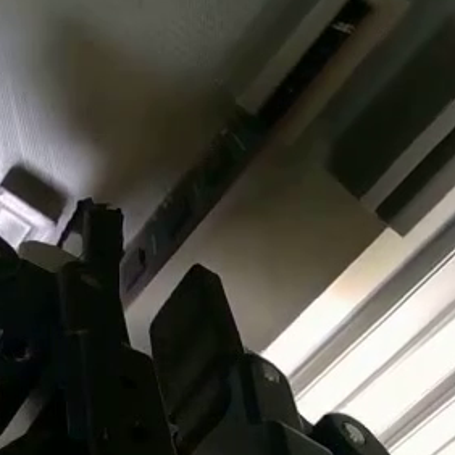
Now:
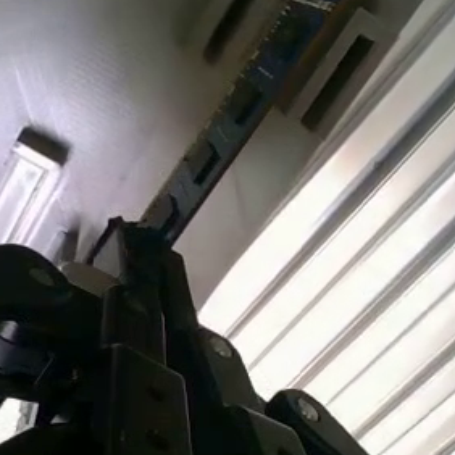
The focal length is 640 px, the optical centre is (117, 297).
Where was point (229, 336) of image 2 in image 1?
hidden
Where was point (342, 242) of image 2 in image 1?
[394, 345]
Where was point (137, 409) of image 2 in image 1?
on the gripper
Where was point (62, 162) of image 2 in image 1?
[56, 217]
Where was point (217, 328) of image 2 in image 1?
hidden
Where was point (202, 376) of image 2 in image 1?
on the gripper
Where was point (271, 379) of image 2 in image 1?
out of view
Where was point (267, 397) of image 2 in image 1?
out of view
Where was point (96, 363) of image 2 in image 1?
on the gripper
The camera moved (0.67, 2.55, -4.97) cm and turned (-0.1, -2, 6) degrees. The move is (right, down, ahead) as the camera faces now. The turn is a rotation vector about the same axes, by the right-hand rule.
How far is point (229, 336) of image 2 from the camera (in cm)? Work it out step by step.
Same point in image 1: hidden, so can't triangulate
Estimated depth ≈ 25.9 cm
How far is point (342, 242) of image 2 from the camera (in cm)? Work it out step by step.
Same point in image 1: (394, 345)
Lens distortion: small
Corrected for the turn = (394, 345) rotated by (0.1, 2, -6) degrees = (424, 314)
Parallax in x = 424 − 342 = 82 px
Pixels from centre = 424 − 117 = 307 px
Depth = (focal length × move right − pixels from centre × move ahead) ÷ parallax = (640 × 0.67 − 307 × (-4.97)) ÷ 82 = (428.8 − (-1525.79)) ÷ 82 = 1954.59 ÷ 82 = 23.8 cm
